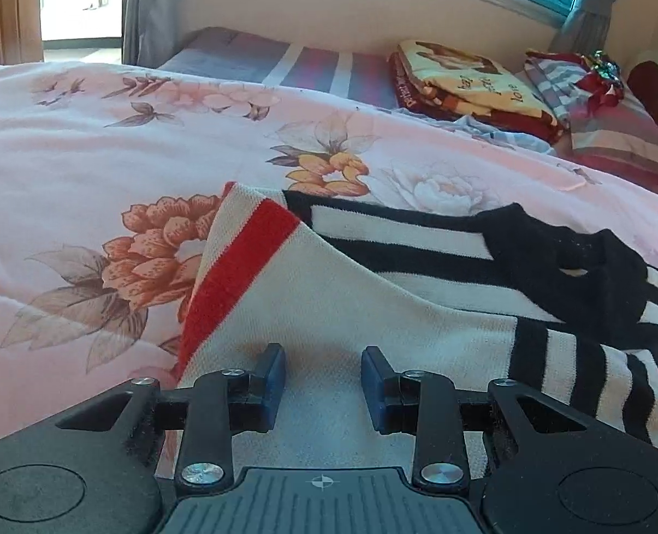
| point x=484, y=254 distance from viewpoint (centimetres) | 23.8 |
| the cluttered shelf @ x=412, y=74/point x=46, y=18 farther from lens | not in view |
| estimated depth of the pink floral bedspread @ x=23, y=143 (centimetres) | 25.0 |
